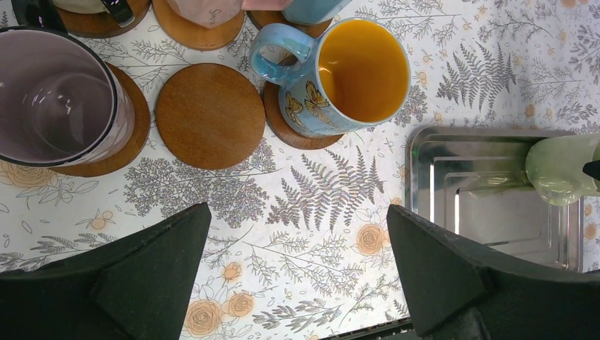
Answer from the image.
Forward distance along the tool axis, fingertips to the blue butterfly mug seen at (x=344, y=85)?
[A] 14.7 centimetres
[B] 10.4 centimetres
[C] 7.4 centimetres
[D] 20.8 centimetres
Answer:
D
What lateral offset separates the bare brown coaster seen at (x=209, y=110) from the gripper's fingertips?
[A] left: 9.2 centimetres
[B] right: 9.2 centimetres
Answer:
A
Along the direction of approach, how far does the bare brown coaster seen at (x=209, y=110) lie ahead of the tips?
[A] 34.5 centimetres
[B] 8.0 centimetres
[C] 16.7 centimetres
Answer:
C
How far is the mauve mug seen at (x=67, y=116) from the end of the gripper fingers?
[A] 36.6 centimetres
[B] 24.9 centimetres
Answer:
B
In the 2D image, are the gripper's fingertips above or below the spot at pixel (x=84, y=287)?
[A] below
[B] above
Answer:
B
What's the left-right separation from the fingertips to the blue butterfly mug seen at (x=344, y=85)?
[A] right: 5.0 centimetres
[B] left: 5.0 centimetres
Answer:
A
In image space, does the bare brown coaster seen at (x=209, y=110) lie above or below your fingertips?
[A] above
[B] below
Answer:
A
